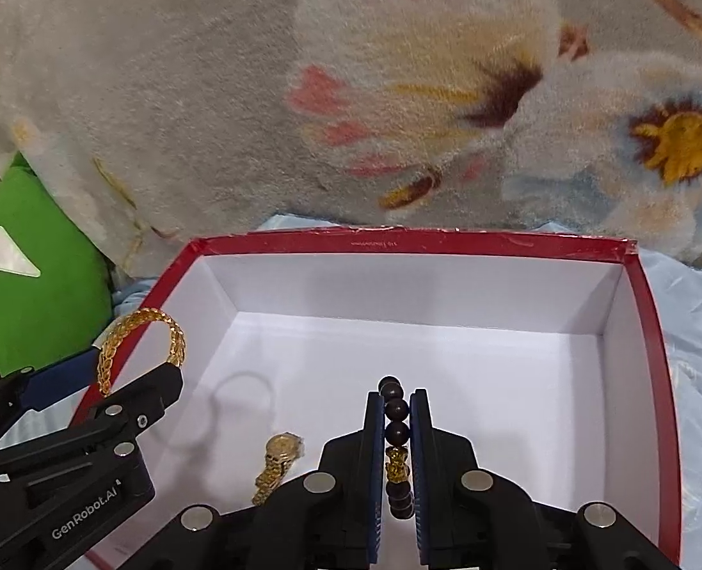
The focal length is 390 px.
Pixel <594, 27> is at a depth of 15.2 cm.
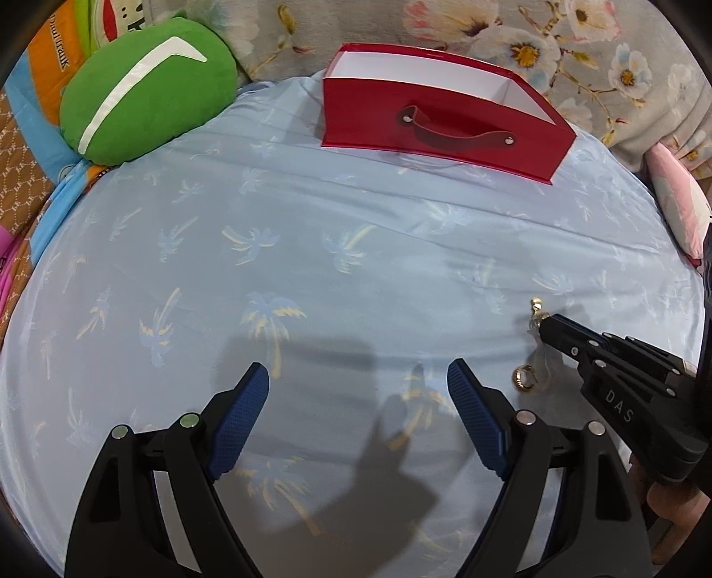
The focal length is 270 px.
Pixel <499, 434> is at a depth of 6.5 cm.
